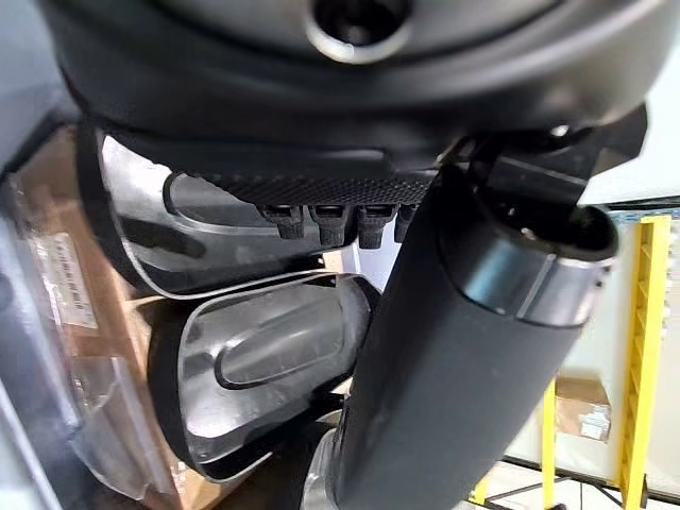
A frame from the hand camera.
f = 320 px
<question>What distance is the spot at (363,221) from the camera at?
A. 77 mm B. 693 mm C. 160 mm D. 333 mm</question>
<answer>C</answer>
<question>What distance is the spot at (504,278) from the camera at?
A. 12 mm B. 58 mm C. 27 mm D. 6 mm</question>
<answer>B</answer>
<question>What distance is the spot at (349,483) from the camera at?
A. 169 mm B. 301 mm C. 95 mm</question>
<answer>C</answer>
